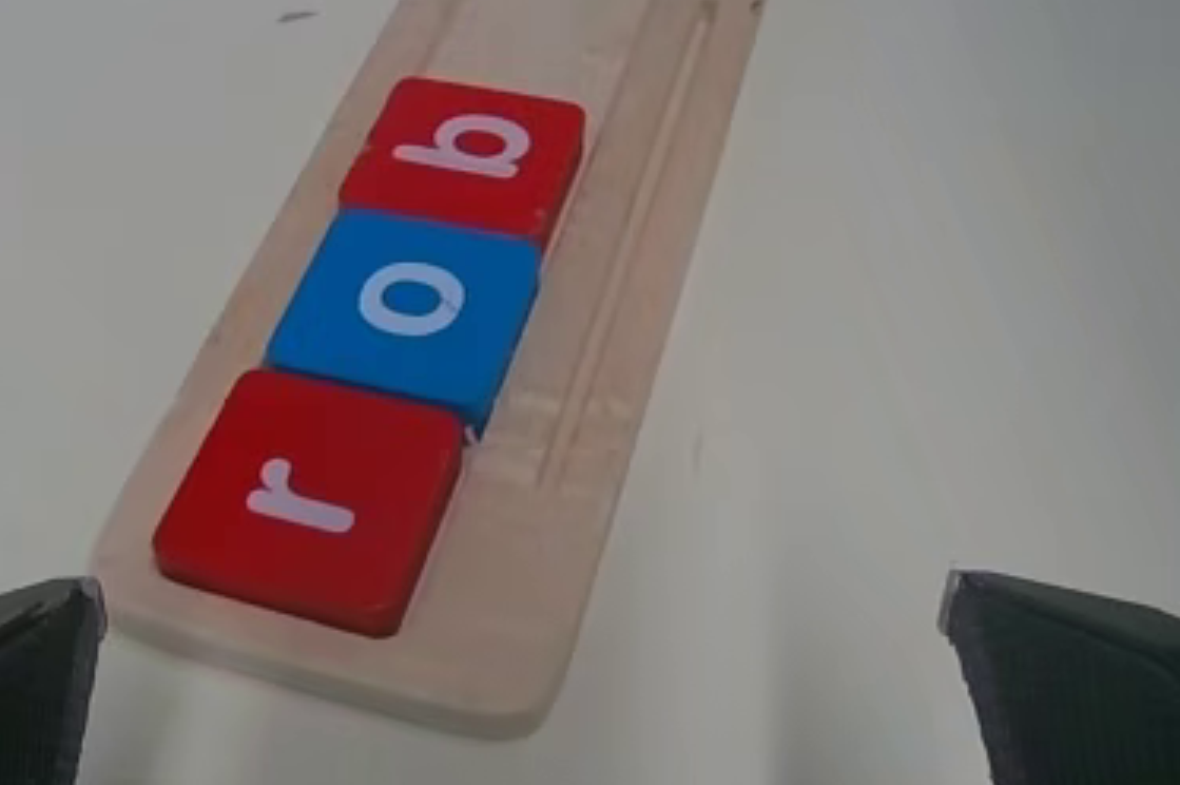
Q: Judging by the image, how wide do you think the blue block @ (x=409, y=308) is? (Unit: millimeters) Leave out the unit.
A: 28
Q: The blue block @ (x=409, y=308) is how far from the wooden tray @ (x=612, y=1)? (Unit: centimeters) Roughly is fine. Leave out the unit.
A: 8
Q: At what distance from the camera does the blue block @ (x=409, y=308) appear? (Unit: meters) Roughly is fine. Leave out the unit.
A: 0.15
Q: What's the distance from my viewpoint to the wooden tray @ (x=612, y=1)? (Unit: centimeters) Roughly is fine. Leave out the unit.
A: 20
